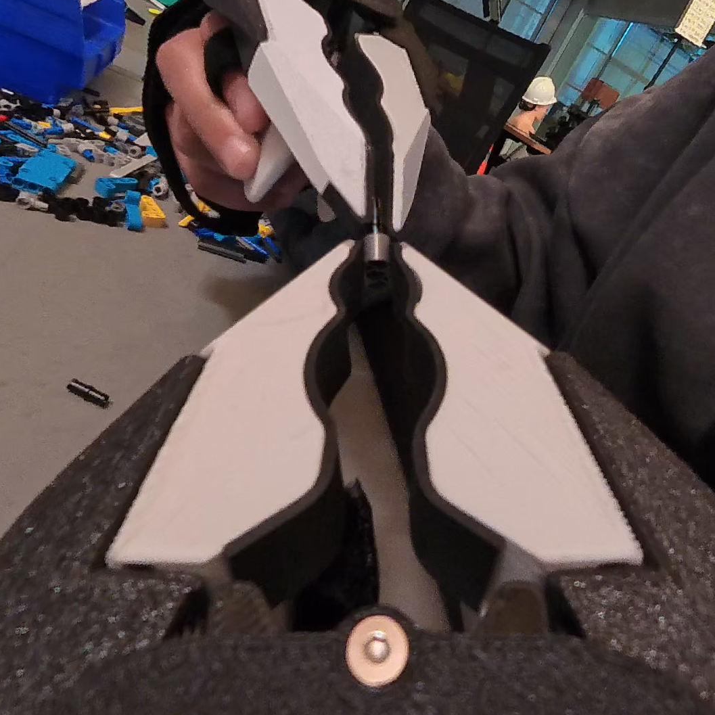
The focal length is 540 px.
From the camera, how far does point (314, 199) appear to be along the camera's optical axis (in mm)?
316

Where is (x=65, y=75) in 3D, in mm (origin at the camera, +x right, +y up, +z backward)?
(-241, 238, -440)

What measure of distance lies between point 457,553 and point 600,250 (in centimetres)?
34.2

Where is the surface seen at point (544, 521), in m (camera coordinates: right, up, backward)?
(0.023, -0.020, -0.069)

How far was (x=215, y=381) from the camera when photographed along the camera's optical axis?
3.57 inches

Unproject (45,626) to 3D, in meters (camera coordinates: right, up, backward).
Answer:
(-0.032, -0.027, -0.062)

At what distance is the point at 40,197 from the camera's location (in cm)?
33.3

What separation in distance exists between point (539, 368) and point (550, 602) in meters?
0.039

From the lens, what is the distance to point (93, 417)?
9.02 inches

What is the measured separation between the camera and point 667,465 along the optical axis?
0.246 ft

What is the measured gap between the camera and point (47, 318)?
0.262m

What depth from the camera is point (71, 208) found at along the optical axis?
334 millimetres

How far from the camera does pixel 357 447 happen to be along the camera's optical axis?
0.919 feet

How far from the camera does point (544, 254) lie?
396mm
